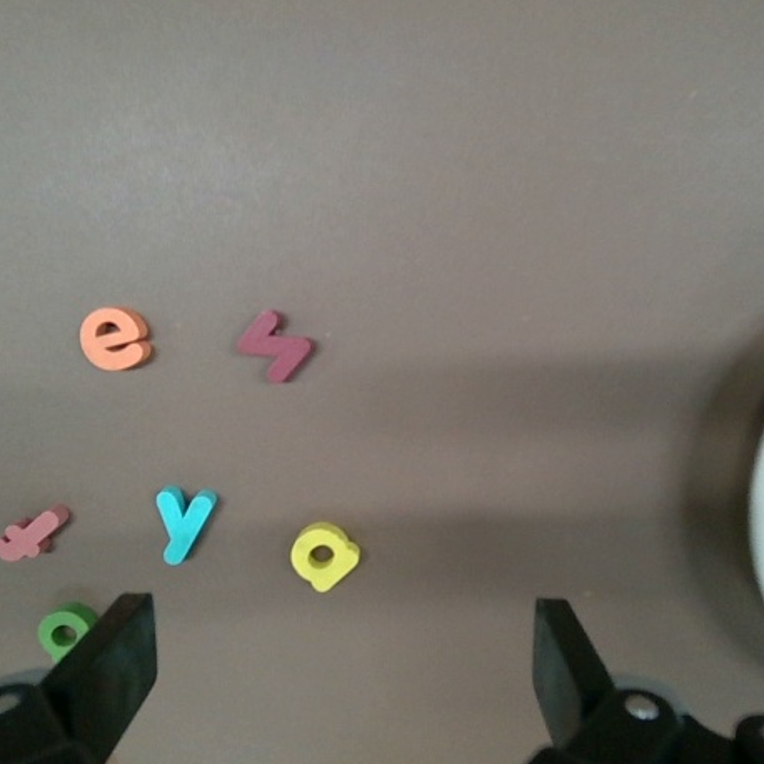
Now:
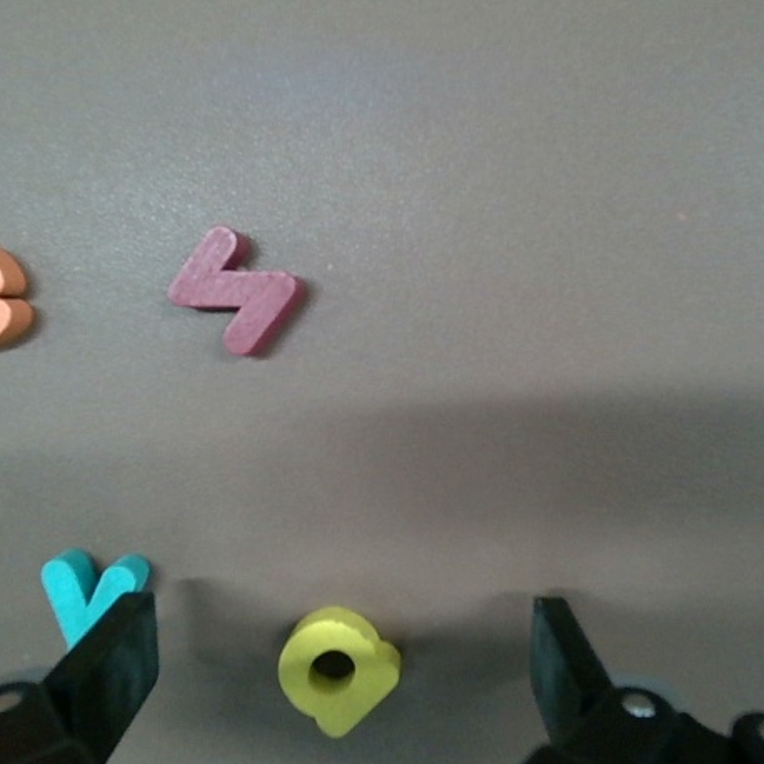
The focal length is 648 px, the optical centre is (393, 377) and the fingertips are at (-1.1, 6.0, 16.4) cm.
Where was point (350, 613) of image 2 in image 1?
[332, 526]
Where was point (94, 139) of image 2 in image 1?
[192, 251]
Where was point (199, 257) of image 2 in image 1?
[254, 327]
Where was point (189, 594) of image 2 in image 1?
[240, 512]
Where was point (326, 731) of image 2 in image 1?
[316, 589]
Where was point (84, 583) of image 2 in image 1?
[180, 504]
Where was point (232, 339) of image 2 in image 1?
[272, 374]
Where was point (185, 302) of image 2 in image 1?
[245, 352]
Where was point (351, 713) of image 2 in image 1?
[331, 579]
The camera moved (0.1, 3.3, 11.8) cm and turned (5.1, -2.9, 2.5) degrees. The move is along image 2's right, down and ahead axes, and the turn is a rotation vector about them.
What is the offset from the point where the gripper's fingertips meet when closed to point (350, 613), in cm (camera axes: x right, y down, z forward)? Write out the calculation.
In image 1: (332, 526)
Lens distortion: small, but the shift is too small to rely on once the turn is undone
Depth by eye ≈ 15.5 cm
Right of the camera = (x − centre x) × depth / focal length = (350 − 393) × 15.5 / 648 = -1.0 cm
Down from the camera = (y − centre y) × depth / focal length = (613 − 377) × 15.5 / 648 = 5.6 cm
From the fingertips = (right, down, depth) − fingertips = (-1.0, 5.6, 15.5) − (-1.1, 6.0, 16.4) = (0.1, -0.4, -0.9) cm
If I closed now, would that point be between the fingertips? yes
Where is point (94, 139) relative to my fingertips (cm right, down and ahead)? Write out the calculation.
In image 1: (192, 251)
Lens distortion: small
With the camera's turn undone = (192, 251) rotated by (-5.1, 2.9, -2.5) degrees = (226, 319)
Shift in y = 319 − 139 = 180 px
Pixels from centre = 319 − 377 = -58 px
Depth = (focal length × move down − pixels from centre × move ahead) / shift = (648 × 3.3 − (-58) × 11.8) / 180 = (2138.4 − (-684.4)) / 180 = 2822.8 / 180 = 15.7 cm
Right of the camera = (x − centre x) × depth / focal length = (94 − 393) × 15.7 / 648 = -7.2 cm
Down from the camera = (y − centre y) × depth / focal length = (139 − 377) × 15.7 / 648 = -5.8 cm
From the fingertips = (right, down, depth) − fingertips = (-7.2, -5.8, 15.7) − (-1.1, 6.0, 16.4) = (-6.1, -11.8, -0.7) cm
If I closed now, would that point be between the fingertips? no
